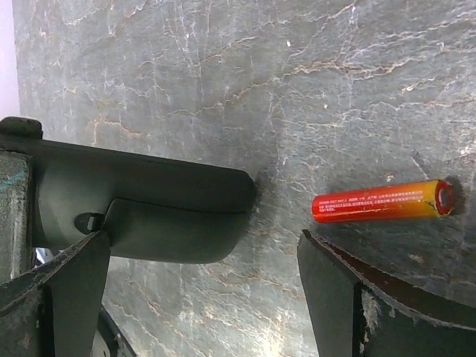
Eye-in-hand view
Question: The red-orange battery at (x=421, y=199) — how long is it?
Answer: around 45 millimetres

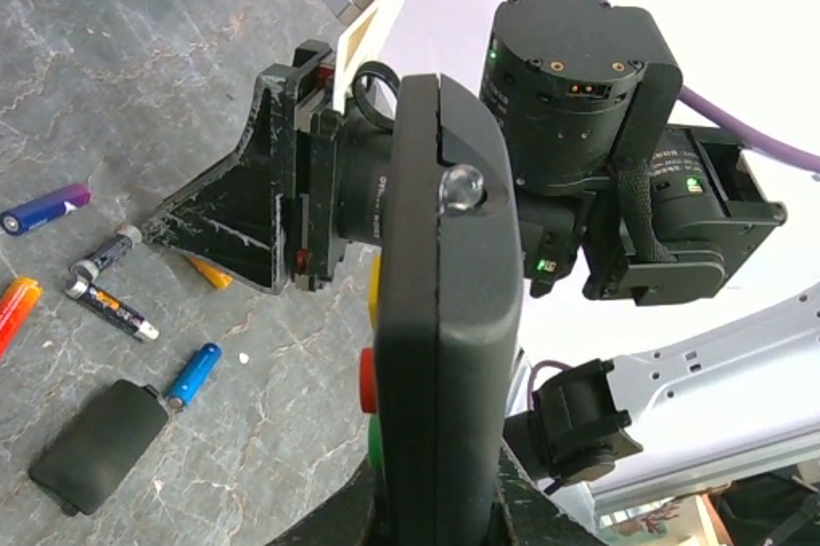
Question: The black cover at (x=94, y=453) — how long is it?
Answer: around 59 millimetres

